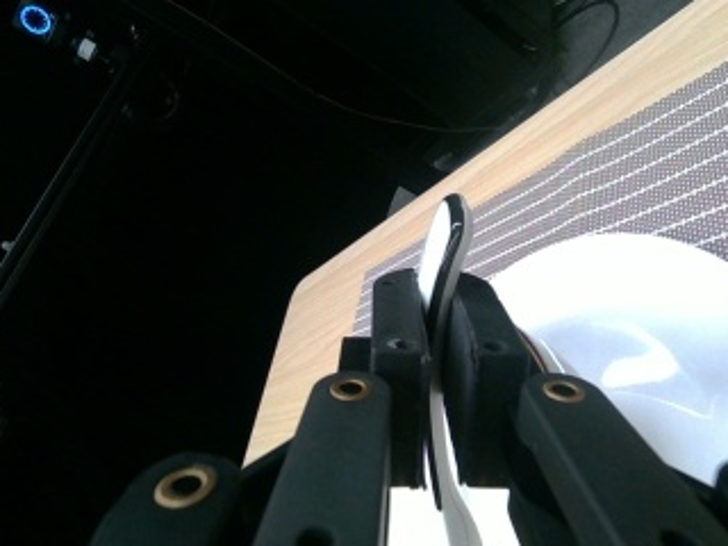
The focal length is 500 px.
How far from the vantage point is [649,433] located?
176 millimetres

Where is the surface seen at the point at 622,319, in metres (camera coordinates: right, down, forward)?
(0.107, 0.019, 0.202)

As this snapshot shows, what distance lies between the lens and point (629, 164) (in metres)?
0.239

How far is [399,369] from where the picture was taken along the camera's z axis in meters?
0.068

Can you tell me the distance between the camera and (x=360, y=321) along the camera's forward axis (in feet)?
1.396

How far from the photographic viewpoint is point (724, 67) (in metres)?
0.214

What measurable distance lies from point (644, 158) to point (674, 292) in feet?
0.266

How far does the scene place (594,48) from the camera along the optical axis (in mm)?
1184

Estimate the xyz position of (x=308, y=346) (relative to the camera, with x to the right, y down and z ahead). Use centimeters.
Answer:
(-5.6, 7.5, 50.7)

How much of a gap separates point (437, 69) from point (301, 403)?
1.122 meters

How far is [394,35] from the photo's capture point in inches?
49.70

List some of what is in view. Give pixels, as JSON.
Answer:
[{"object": "spoon handle", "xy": [444, 258]}]

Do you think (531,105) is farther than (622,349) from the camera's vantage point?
Yes

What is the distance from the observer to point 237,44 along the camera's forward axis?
4.010 feet

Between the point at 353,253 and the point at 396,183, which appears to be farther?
the point at 396,183

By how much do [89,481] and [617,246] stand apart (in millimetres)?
1061

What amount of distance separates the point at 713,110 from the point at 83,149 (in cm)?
113.5

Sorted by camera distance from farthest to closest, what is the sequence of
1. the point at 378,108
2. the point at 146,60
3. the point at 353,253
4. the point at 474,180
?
the point at 378,108, the point at 146,60, the point at 353,253, the point at 474,180
